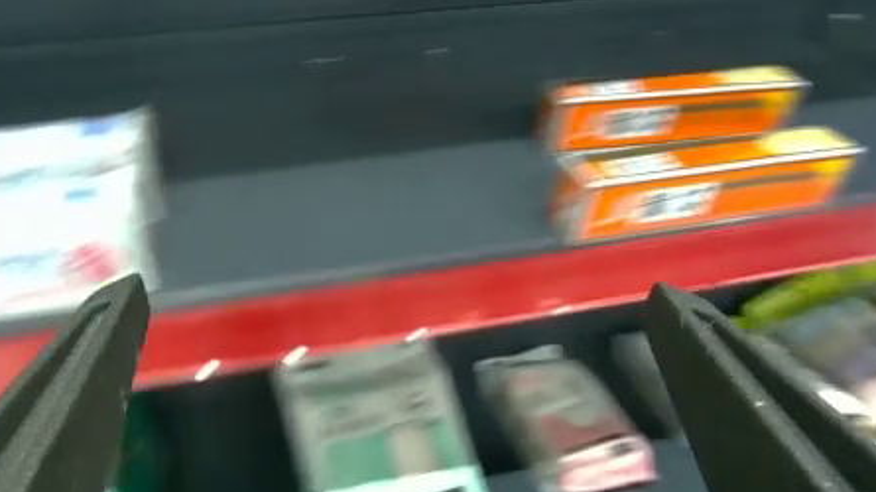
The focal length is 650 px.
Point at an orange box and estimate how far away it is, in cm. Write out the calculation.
Location: (670, 185)
Endpoints: (552, 200), (854, 167)
Apparent size = √((854 − 552)² + (200 − 167)²) = 304 px
Real size ≈ 19.1 cm
Distance = focal length × real size ÷ apparent size = 650 × 19.1 ÷ 304 = 40.8 cm
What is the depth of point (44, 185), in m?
0.348
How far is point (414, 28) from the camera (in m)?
0.583
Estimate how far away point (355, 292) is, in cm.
38.5
